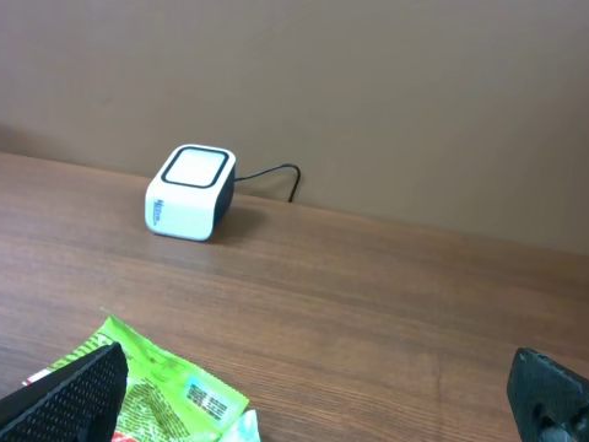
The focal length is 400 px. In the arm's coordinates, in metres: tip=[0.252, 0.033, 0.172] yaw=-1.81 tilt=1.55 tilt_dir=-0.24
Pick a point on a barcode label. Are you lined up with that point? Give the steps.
Barcode label: at (200, 397)
Spot straight below the gripper: below the picture
Offset right in the picture ≈ -0.060 m
Offset up in the picture ≈ 0.116 m
Picture right, in the arm's axes = (cos(yaw), sin(yaw)) = (cos(-1.81), sin(-1.81)) = (-0.237, -0.972)
Picture up, in the arm's axes = (-sin(yaw), cos(yaw)) = (0.972, -0.237)
Move = offset right * picture right + offset up * picture up = -0.060 * (-0.237, -0.972) + 0.116 * (0.972, -0.237) = (0.127, 0.031) m
New position = tip + move = (0.252, 0.033) + (0.127, 0.031) = (0.379, 0.064) m
Length of the move = sqrt(0.127^2 + 0.031^2) = 0.131 m
Lined up (within 0.02 m)? 0.131 >= 0.02, so no
